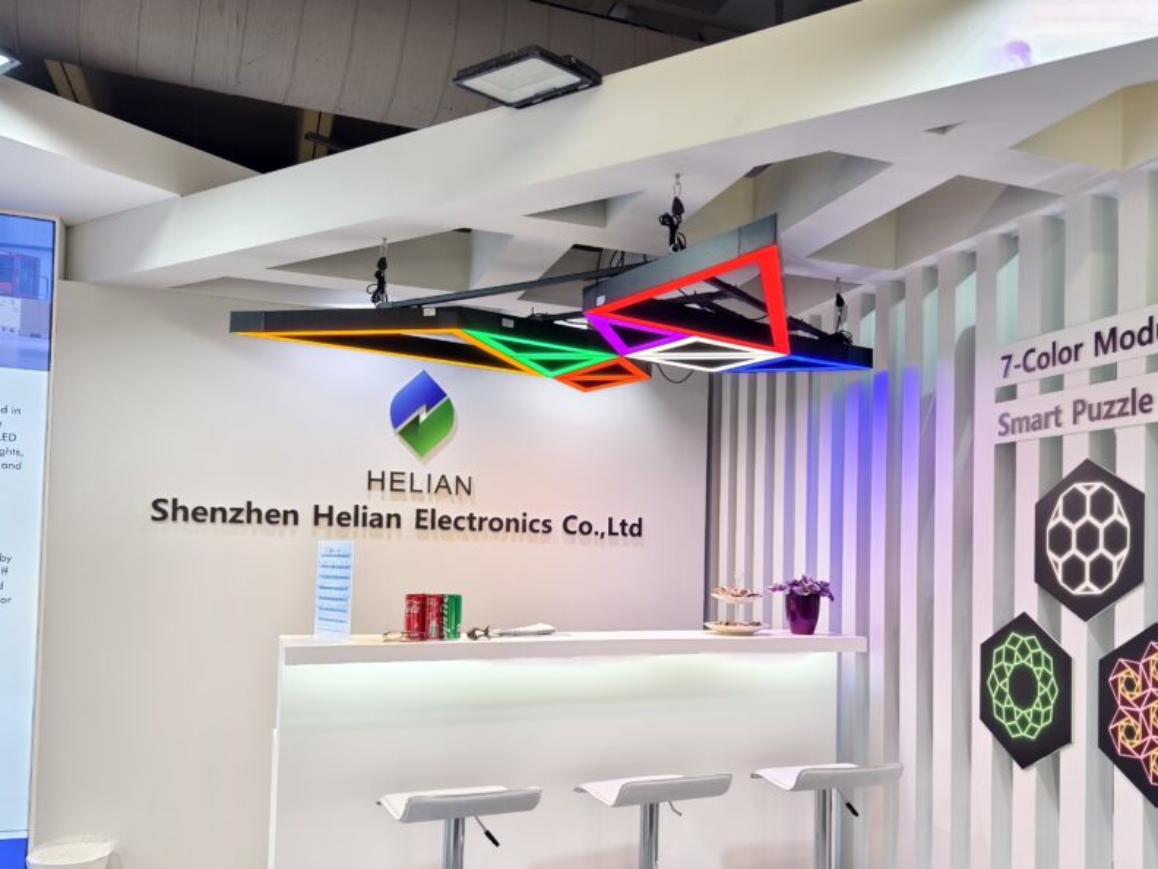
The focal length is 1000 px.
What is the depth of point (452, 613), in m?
3.17
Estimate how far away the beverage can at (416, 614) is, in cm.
312.4
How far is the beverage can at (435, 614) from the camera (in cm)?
316.0
